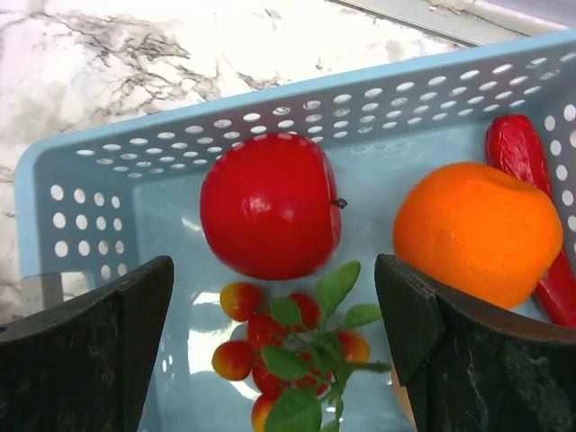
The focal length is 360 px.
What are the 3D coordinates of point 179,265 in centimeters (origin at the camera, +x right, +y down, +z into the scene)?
(-7.5, 3.2, 24.1)

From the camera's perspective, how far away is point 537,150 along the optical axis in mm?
197

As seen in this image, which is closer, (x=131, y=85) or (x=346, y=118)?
(x=346, y=118)

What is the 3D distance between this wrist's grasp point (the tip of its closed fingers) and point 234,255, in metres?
0.038

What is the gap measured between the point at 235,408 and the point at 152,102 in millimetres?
219

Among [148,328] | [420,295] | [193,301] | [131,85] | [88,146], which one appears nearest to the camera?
[420,295]

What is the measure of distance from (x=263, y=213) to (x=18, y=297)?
8.49 inches

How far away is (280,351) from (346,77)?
13.6 cm

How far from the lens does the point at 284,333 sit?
0.679 ft

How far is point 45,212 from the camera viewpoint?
0.173 metres

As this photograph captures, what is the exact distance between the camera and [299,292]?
0.740 ft

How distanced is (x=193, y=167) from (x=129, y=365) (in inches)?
5.83

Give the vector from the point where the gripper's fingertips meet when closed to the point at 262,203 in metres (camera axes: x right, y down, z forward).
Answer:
(-0.006, -0.025, 0.015)

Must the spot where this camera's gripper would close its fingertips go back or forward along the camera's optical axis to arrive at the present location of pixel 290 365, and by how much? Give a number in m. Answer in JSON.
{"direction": "forward", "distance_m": 0.029}

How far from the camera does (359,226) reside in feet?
0.749

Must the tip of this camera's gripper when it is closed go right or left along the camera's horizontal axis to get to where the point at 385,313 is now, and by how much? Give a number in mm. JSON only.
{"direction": "right", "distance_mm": 44}

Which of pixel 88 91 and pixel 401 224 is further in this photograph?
pixel 88 91

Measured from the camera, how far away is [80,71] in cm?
26.5

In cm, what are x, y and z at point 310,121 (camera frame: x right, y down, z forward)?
(1.1, -5.1, 18.8)

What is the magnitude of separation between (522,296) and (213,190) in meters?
0.154

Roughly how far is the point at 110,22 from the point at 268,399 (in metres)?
0.289

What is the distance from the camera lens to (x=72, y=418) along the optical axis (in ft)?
0.257

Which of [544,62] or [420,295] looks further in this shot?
[544,62]

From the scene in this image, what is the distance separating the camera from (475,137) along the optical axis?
0.224 m

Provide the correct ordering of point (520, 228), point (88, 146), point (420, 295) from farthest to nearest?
point (88, 146) → point (520, 228) → point (420, 295)

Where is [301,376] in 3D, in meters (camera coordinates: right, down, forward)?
(0.006, 0.079, 0.176)

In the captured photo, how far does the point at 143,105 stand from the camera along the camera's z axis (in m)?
0.256
